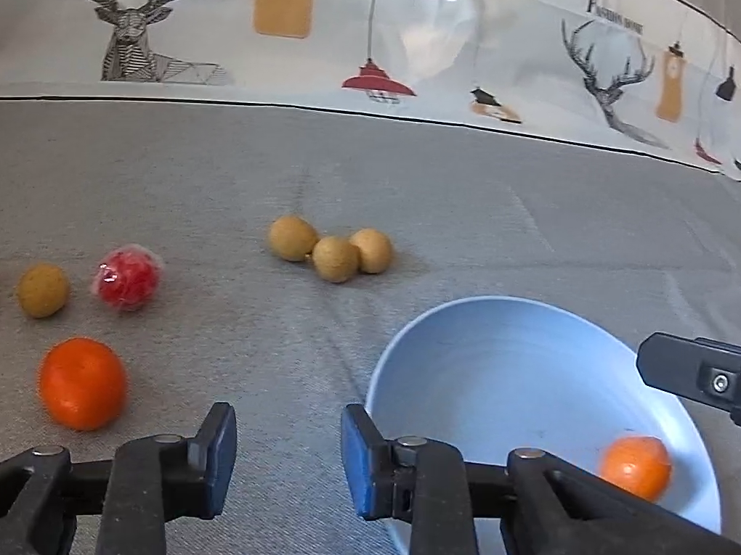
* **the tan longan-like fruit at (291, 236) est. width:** 2.7 centimeters
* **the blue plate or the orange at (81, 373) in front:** the orange
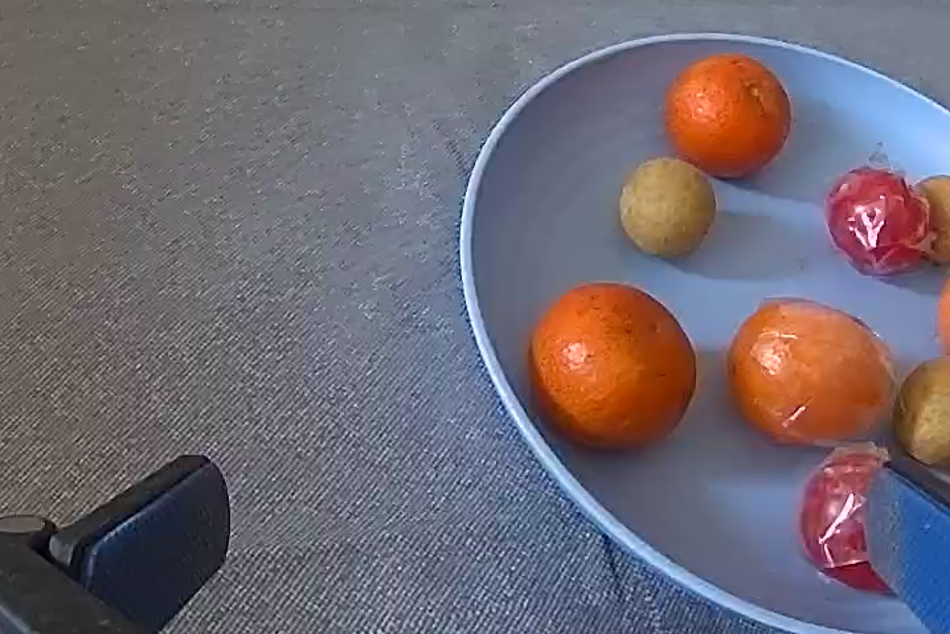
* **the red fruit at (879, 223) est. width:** 3.5 centimeters
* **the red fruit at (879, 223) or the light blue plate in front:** the light blue plate
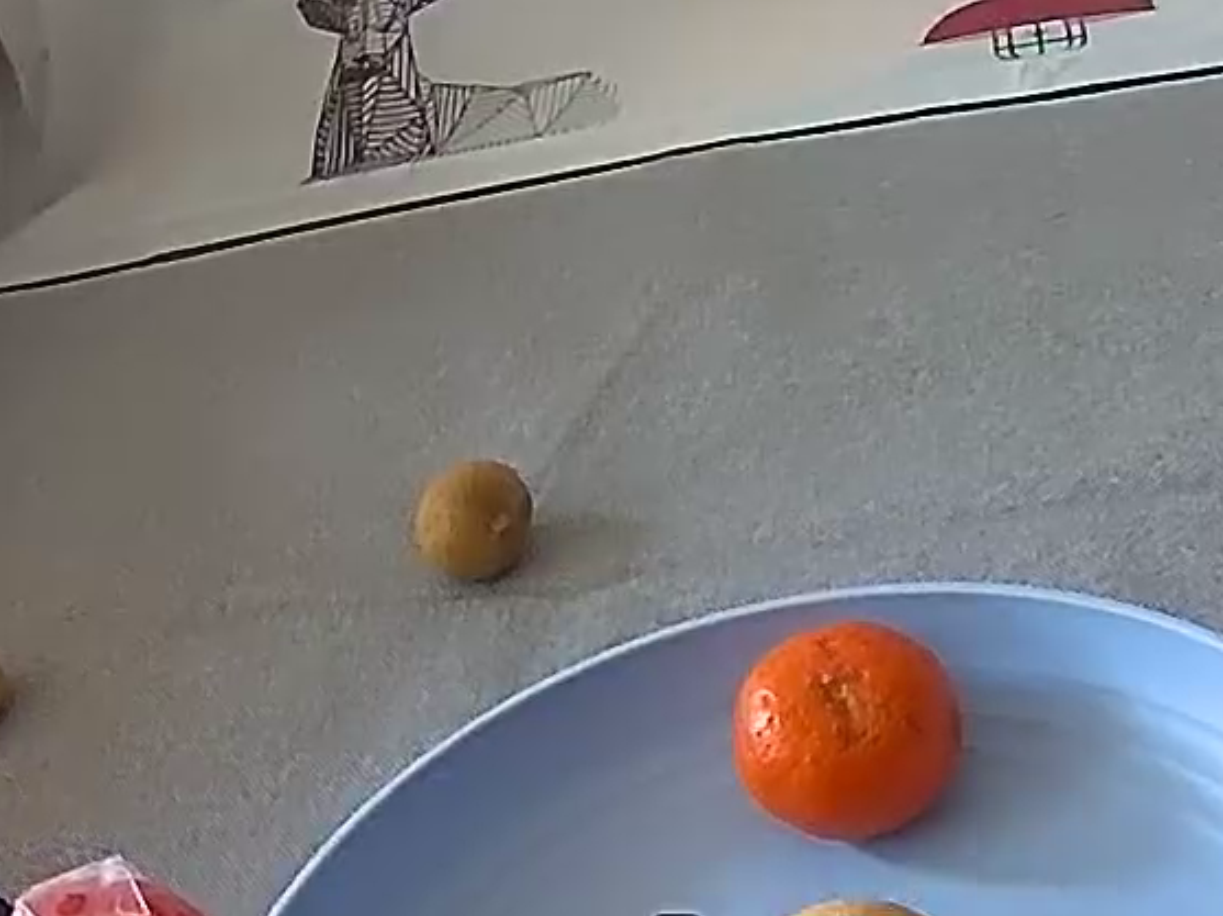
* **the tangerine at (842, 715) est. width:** 3.8 centimeters
